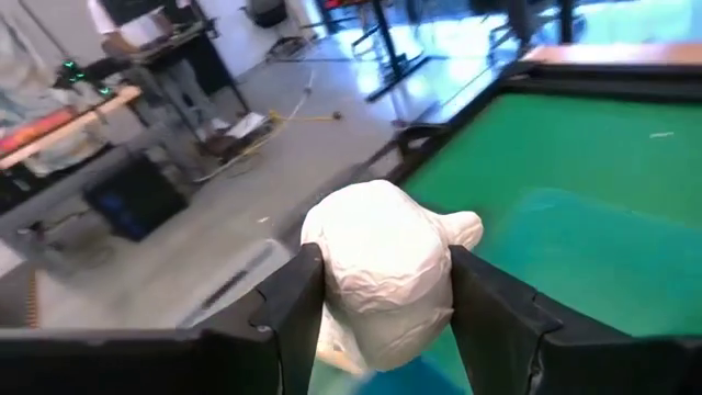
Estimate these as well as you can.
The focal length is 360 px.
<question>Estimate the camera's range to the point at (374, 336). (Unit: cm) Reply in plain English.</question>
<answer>About 9.3 cm.</answer>
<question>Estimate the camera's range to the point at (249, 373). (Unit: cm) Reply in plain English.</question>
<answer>About 5.0 cm.</answer>
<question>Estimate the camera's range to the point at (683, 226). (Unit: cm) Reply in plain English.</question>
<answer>About 24.2 cm.</answer>
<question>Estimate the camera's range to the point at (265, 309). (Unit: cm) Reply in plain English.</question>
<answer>About 6.6 cm.</answer>
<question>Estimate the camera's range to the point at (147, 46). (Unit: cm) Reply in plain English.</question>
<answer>About 253.0 cm.</answer>
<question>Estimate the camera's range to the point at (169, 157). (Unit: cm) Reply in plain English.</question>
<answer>About 292.7 cm.</answer>
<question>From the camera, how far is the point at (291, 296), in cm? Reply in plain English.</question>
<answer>Estimated at 7.2 cm.</answer>
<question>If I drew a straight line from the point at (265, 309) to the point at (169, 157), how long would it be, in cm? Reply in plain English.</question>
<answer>It comes to 325.9 cm.</answer>
